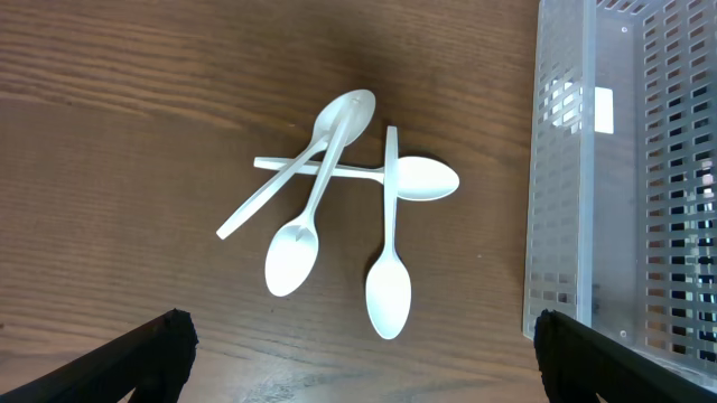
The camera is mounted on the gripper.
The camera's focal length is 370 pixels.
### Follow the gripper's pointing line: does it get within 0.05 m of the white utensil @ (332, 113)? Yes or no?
yes

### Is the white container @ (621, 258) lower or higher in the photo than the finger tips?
higher

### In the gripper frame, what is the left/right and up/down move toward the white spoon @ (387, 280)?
right: 0.021 m, down: 0.108 m

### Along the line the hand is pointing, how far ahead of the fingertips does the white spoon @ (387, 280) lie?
0.158 m

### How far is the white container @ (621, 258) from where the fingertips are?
0.321 m

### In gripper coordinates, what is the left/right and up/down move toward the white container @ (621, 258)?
right: 0.231 m, down: 0.112 m

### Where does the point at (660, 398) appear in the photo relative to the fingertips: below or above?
below

